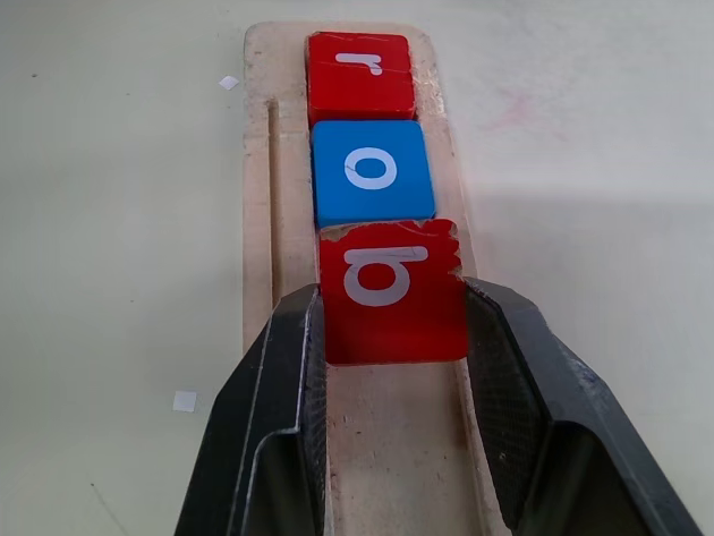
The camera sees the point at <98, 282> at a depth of 11.3 centimetres.
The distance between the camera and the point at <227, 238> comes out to 11.9 centimetres.
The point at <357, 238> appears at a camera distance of 9.9 centimetres.
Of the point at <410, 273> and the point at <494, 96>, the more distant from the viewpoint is the point at <494, 96>.
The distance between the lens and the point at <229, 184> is 12.5 centimetres.
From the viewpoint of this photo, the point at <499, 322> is 7.5 centimetres away.
